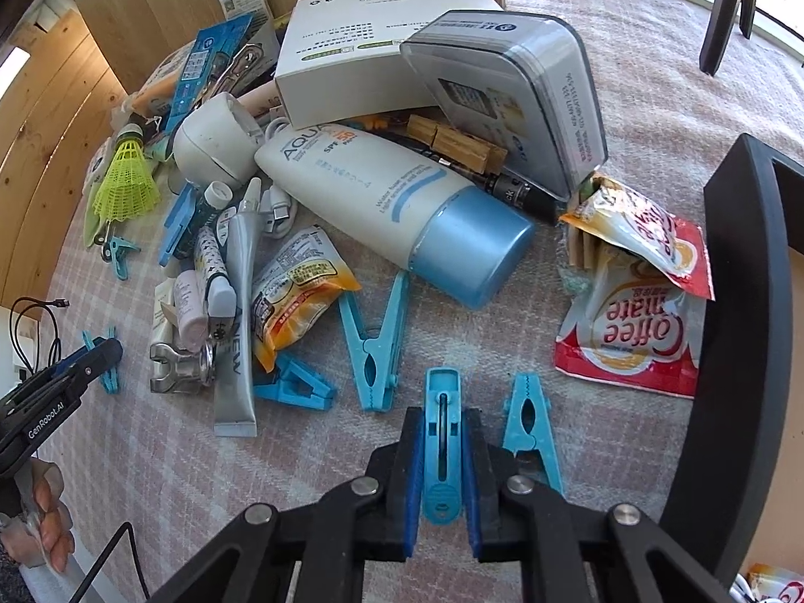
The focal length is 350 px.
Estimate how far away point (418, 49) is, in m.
0.092
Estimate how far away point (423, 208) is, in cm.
11.4
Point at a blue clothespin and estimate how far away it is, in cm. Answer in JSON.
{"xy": [376, 357], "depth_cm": 12.5}
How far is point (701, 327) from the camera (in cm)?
11.2
